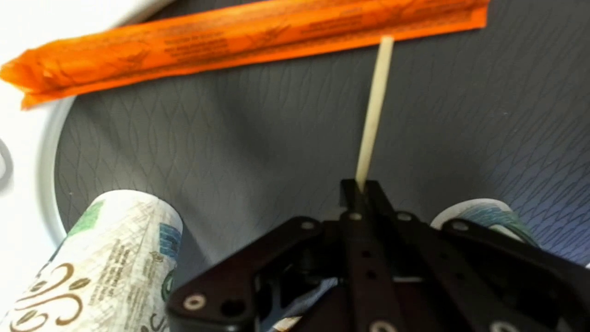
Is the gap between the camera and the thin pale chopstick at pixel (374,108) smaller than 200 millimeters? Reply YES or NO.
YES

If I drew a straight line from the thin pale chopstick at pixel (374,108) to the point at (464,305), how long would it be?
roughly 84 millimeters

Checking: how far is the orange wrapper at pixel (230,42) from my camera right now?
roughly 142 millimeters

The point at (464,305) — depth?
roughly 76 millimeters

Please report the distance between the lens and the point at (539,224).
roughly 255 millimeters

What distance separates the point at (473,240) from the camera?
roughly 112 millimeters

